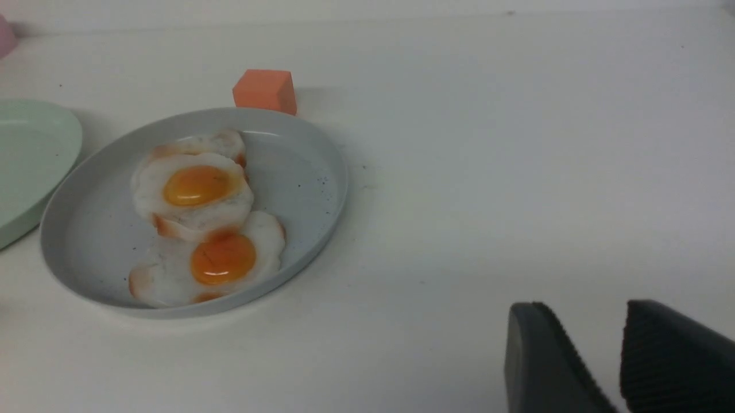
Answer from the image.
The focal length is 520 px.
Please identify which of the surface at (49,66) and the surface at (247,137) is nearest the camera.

Between the surface at (49,66) and the surface at (247,137), the one more in the foreground is the surface at (247,137).

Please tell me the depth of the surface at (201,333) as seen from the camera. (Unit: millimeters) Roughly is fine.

The estimated depth of the surface at (201,333) from the camera is 276 millimetres.

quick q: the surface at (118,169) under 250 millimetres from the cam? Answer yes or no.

no

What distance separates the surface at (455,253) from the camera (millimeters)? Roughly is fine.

The surface at (455,253) sits 308 millimetres from the camera.

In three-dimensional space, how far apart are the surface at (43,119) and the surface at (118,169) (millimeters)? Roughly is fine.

The estimated distance from the surface at (118,169) to the surface at (43,119) is 109 millimetres.

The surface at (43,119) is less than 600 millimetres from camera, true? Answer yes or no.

yes

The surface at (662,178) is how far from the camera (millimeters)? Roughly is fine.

From where the picture was taken, the surface at (662,178) is about 346 millimetres away.

